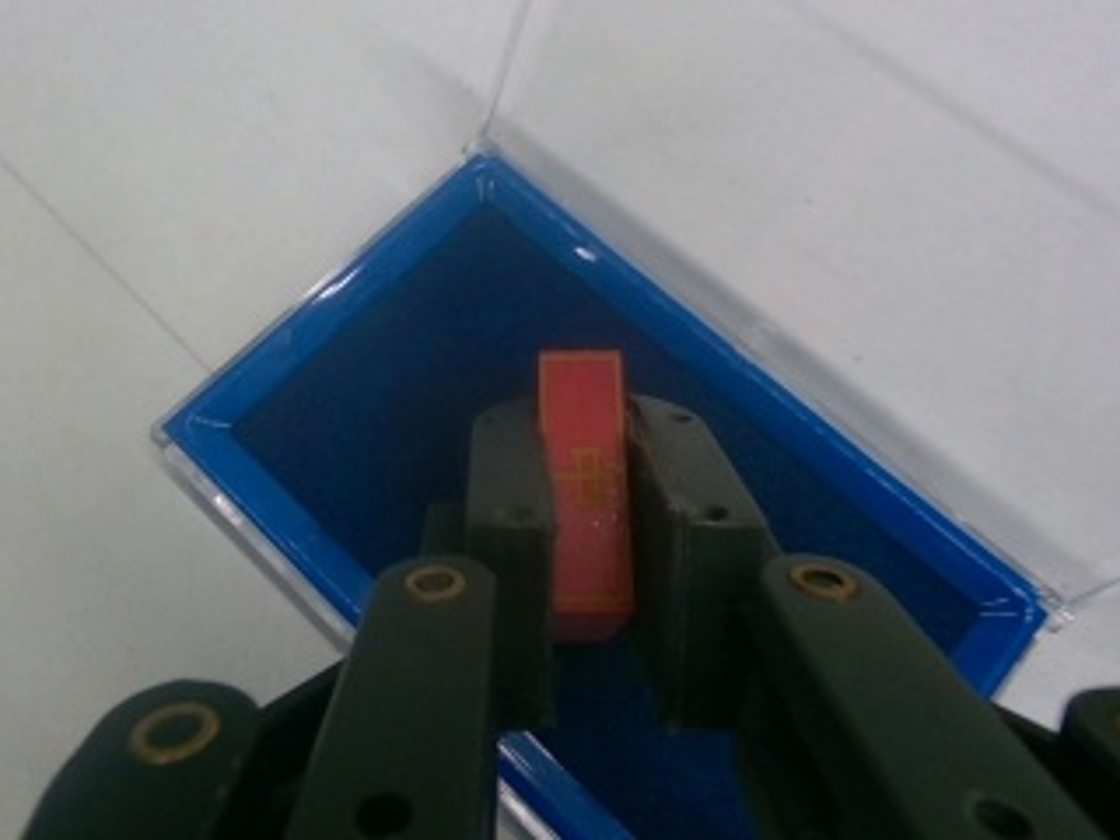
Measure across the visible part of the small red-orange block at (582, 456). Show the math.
Physical span ~ 3.8 cm
Edges: (579, 350), (589, 637)
Span in the image = sqrt((589 - 579)**2 + (637 - 350)**2) = 287 px
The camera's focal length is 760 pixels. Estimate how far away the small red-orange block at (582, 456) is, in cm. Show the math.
Distance from the camera = focal length * physical span / span in the image = 760 * 3.8 / 287 = 10.1 cm
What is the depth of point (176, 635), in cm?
13.7
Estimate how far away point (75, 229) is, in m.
0.164
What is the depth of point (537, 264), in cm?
14.7
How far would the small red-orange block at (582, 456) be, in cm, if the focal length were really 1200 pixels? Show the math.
Distance from the camera = focal length * physical span / span in the image = 1200 * 3.8 / 287 = 15.9 cm
